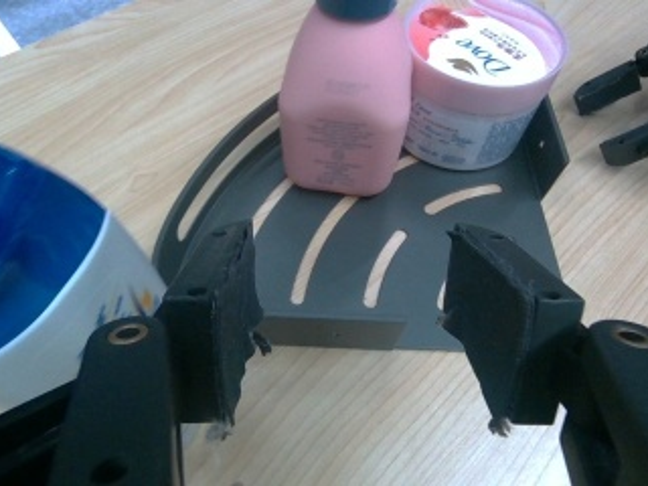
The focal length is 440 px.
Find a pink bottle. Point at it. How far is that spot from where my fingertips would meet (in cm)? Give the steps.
Where the fingertips would meet: at (349, 272), depth ≈ 11.4 cm
Pink bottle: at (345, 84), depth ≈ 20.8 cm
Ahead = object depth - fingertip depth = 20.8 - 11.4 = 9.4 cm
Right of the fingertips ≈ 0.6 cm
Down from the fingertips ≈ -8.3 cm
Total distance = sqrt(ahead^2 + right^2 + down^2) = sqrt(9.4^2 + 0.6^2 + (-8.3)^2) = 12.6 cm
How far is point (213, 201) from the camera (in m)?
0.273
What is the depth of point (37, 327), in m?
0.089
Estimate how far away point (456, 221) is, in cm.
27.4
